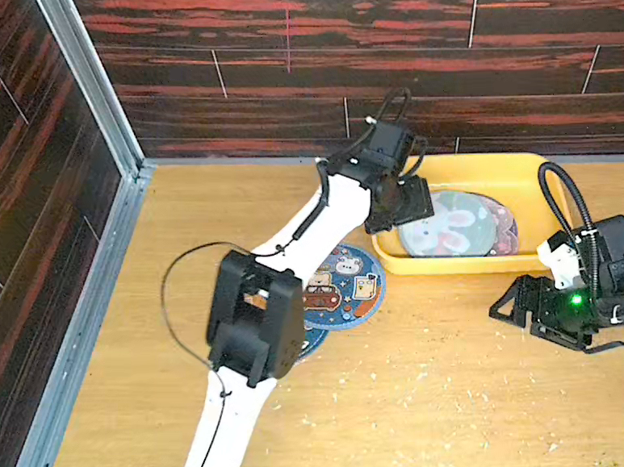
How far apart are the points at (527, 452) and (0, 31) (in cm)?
97.6
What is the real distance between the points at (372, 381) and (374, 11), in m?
0.60
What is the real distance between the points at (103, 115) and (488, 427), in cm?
89.4
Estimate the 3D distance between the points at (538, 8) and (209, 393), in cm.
75.7
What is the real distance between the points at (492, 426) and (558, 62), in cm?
63.2
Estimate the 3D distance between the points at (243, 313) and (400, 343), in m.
0.38
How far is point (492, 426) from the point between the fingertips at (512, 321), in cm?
16.7
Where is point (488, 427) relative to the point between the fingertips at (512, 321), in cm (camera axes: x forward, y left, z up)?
3.3, 2.8, -16.2
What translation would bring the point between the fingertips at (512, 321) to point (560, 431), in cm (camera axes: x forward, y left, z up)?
3.3, -7.9, -16.8
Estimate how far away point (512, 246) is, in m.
1.06
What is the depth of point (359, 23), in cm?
98.4
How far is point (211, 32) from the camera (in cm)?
100.4
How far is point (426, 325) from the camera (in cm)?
98.8
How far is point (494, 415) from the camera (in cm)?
88.7
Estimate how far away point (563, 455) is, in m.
0.86
